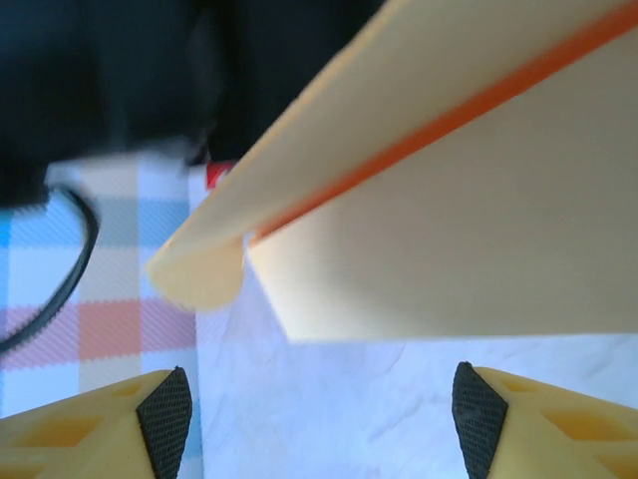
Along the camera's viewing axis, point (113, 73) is 0.07 metres out.
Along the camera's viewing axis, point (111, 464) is 0.06 metres out.
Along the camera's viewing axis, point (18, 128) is 0.07 metres out.
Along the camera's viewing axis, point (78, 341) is 0.58 metres out.
